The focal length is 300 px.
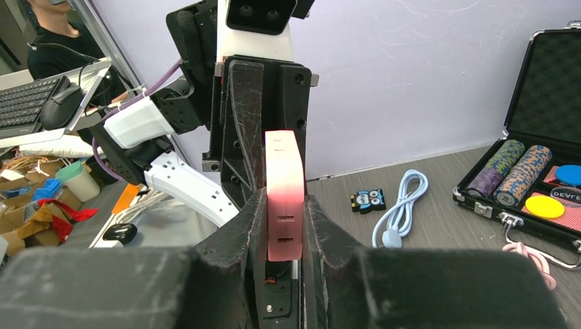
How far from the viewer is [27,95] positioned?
65.1 centimetres

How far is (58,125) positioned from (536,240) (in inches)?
34.01

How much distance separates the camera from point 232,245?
3.17 inches

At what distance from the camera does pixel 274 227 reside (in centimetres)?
13.6

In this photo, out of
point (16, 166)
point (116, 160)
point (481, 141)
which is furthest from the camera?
point (16, 166)

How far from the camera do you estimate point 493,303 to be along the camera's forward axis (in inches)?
1.19

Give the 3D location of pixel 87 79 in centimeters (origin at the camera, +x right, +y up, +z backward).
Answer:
(-43.0, 18.0, -61.6)

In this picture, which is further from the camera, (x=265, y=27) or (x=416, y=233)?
(x=416, y=233)

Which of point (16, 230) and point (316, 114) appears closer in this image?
point (316, 114)

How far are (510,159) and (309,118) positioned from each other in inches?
16.87

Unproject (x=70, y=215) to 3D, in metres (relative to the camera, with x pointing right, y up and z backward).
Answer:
(-1.910, -0.431, -2.525)

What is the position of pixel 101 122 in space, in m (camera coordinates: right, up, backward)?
(-0.303, 0.069, -0.468)

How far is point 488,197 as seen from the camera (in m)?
0.536

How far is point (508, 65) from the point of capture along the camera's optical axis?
627mm

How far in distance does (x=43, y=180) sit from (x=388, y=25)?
3414 millimetres

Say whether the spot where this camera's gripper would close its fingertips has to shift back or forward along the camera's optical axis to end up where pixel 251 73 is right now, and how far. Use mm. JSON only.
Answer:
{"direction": "forward", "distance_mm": 47}

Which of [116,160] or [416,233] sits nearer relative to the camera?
[116,160]

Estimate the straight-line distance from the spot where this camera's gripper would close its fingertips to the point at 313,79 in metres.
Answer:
0.119

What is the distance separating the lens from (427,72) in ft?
2.121

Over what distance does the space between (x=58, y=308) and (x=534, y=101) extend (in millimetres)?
773

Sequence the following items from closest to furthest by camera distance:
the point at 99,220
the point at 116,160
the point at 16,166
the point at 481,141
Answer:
1. the point at 116,160
2. the point at 481,141
3. the point at 99,220
4. the point at 16,166

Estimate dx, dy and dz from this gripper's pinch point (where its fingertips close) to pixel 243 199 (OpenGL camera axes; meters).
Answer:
(-0.034, -0.009, -0.076)

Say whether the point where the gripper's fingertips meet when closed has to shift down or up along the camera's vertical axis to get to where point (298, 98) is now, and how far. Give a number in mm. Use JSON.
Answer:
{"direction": "up", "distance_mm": 65}

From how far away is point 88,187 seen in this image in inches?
110.68

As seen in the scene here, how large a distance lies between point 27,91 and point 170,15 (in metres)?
0.627

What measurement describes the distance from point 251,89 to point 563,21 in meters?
0.706

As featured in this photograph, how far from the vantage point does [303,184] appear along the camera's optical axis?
13.1 cm
